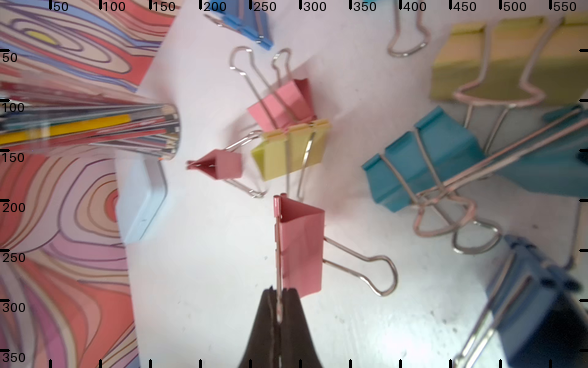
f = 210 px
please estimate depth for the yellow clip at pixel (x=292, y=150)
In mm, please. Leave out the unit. 137
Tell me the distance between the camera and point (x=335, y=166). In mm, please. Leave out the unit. 153
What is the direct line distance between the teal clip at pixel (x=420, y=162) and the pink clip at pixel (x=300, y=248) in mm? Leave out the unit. 74
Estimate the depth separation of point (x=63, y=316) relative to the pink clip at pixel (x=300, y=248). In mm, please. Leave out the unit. 347
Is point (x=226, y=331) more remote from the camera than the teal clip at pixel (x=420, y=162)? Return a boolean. True
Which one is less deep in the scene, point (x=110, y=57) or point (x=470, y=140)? point (x=470, y=140)
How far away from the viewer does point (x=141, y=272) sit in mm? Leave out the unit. 432
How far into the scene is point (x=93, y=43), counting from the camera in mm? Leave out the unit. 346
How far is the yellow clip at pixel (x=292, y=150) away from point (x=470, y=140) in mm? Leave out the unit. 90
